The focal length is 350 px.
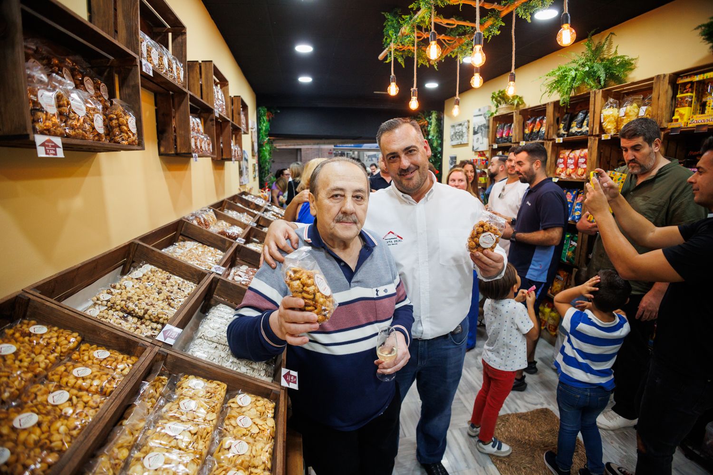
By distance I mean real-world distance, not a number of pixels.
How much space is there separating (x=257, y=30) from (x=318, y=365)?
437cm

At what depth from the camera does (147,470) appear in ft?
3.02

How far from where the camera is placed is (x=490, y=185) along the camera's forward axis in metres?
5.46

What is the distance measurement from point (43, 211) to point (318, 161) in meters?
1.88

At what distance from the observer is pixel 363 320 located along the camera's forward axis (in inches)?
52.4

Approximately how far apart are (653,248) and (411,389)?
2.06m

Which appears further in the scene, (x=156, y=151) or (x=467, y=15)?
(x=467, y=15)

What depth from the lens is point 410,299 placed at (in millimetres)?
1762

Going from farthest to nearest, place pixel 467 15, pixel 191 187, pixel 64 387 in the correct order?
pixel 467 15
pixel 191 187
pixel 64 387

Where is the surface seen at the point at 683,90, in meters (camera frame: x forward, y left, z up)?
(2.92, -2.77, 1.25)

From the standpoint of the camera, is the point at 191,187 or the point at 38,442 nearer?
the point at 38,442

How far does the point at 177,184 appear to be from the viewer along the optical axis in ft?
9.17

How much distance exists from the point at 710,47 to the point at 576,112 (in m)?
1.27

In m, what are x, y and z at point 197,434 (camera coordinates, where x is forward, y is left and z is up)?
(1.06, 0.49, -0.61)

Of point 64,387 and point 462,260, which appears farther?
point 462,260

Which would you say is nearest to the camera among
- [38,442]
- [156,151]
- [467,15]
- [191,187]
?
[38,442]

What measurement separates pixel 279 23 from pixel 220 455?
4385 mm

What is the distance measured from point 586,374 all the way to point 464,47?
349 cm

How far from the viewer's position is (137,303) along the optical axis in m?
1.54

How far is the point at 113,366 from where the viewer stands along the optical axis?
3.74 ft

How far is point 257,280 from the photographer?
1.25 meters

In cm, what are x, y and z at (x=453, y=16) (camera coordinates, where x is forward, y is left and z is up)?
(386, -109, 247)

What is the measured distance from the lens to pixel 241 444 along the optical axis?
1083 mm
